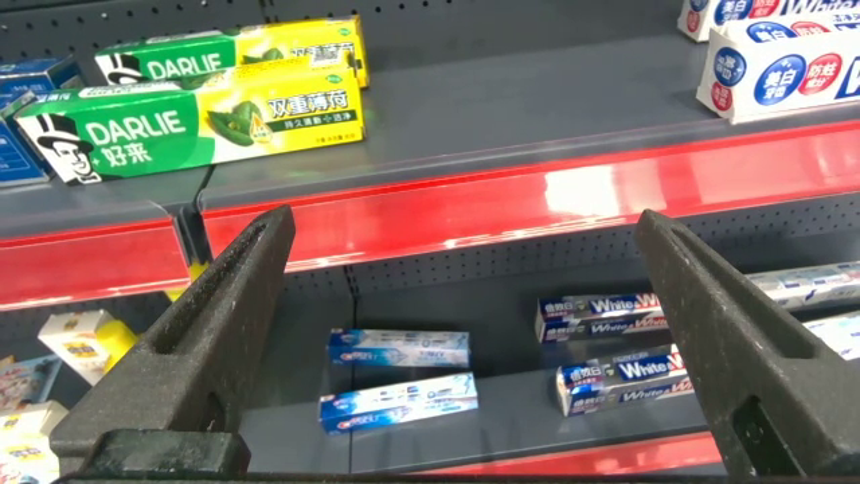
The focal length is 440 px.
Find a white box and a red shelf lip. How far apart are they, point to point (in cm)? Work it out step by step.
White box: at (774, 74), depth ~ 23.6 cm
Red shelf lip: at (380, 222), depth ~ 24.7 cm
Gap in the image plane ~ 22.9 cm
Depth gap = 24.7 - 23.6 = 1.1 cm
Distance = sqrt(gap in the image plane**2 + depth gap**2) = sqrt(22.9**2 + 1.1**2) = 22.9 cm
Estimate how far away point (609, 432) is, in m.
0.520
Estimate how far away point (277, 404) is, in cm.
57.5
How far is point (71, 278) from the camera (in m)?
0.241
